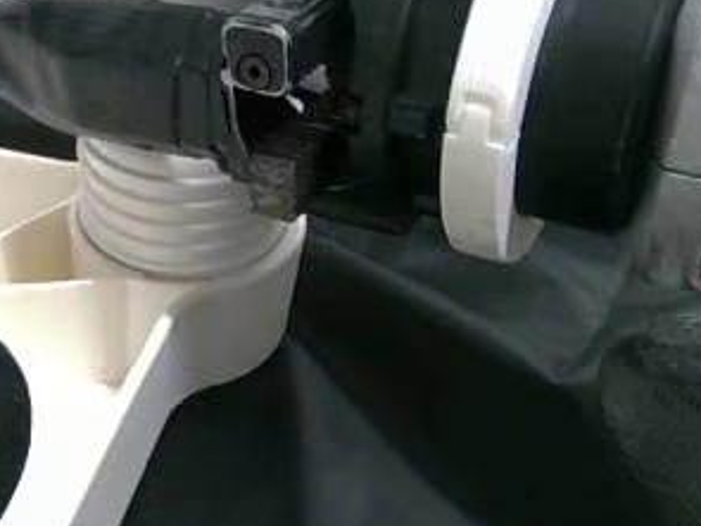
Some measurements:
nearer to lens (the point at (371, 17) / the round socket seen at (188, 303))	point at (371, 17)
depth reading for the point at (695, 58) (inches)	5.3
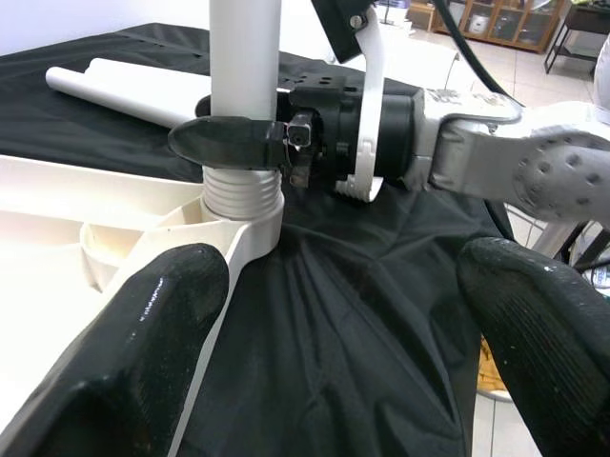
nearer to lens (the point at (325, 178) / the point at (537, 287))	point at (537, 287)
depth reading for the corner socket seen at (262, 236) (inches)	10.1
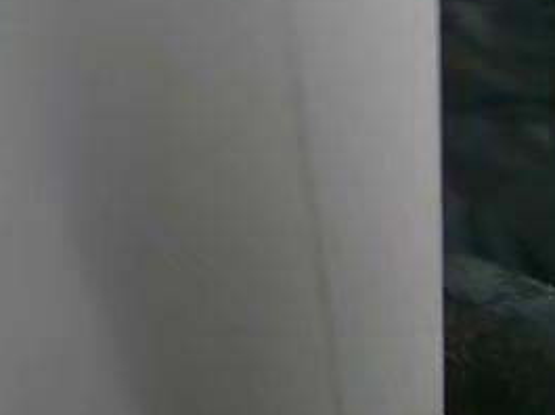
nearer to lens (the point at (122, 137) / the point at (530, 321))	point at (122, 137)
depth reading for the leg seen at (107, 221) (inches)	1.9
